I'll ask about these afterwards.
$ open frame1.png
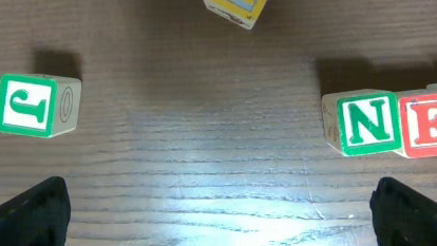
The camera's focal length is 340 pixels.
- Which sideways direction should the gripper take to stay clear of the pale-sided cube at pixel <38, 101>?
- right
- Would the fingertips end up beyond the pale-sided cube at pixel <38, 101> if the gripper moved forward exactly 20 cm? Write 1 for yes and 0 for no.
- 1
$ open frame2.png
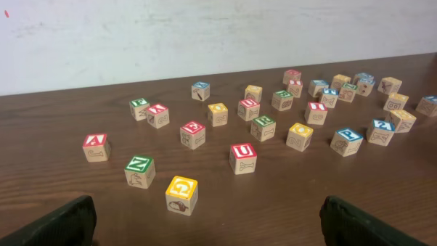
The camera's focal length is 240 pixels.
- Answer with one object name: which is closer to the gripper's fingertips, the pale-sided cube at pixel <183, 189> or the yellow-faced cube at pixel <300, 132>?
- the pale-sided cube
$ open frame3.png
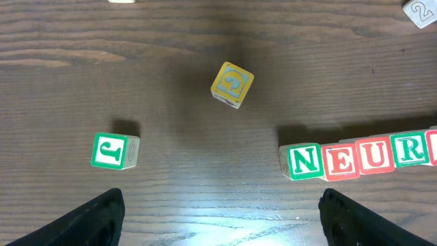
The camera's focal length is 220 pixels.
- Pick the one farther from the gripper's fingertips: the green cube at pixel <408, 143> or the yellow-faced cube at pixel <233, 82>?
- the green cube
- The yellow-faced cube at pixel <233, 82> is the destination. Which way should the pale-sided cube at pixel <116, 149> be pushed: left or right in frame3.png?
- right
